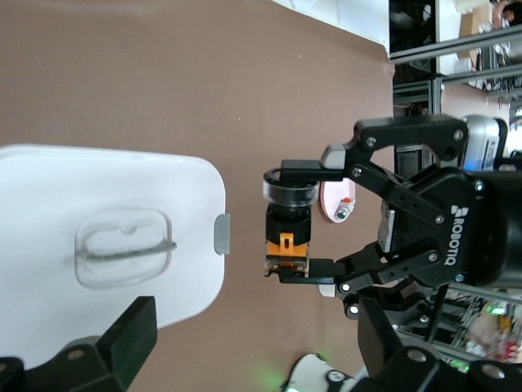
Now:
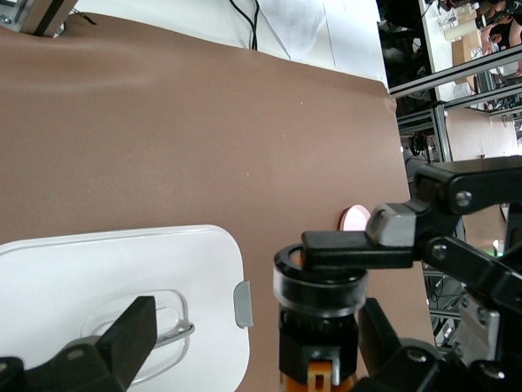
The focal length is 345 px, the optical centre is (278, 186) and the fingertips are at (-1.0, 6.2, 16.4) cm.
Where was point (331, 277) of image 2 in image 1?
[296, 184]
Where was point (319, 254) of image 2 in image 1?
[289, 172]
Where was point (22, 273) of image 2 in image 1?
[24, 175]
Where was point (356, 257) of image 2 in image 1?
[310, 174]
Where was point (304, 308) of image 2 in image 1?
[280, 201]
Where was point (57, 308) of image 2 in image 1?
[54, 210]
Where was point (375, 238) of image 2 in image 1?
[322, 163]
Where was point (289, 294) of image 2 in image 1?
[272, 194]
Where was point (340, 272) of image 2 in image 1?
[301, 182]
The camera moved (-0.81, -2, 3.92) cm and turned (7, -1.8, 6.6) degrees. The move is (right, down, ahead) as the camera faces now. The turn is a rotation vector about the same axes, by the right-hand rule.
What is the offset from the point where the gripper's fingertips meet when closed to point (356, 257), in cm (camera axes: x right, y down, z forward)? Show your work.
Same point in image 1: (310, 174)
Lens distortion: small
Without the rotation = (310, 174) rotated by (-7, 1.8, -6.6) degrees = (322, 212)
Disparity in y = 212 - 257 = -45 px
Pixels from centre = 212 - 186 = 26 px
Depth = (focal length * move down - pixels from centre * move ahead) / disparity = (345 * (-2) - 26 * 3.92) / (-45) = (-690 - 101.92) / (-45) = -791.92 / (-45) = 17.6 cm
Right of the camera = (x - centre x) * depth / focal length = (356 - 278) * 17.6 / 345 = 4.0 cm
Down from the camera = (y - centre y) * depth / focal length = (257 - 186) * 17.6 / 345 = 3.6 cm
Offset = (right, down, depth) - fingertips = (4.0, 3.6, 17.6) - (-1.0, 6.2, 16.4) = (5.0, -2.6, 1.2) cm
Between the fingers? no
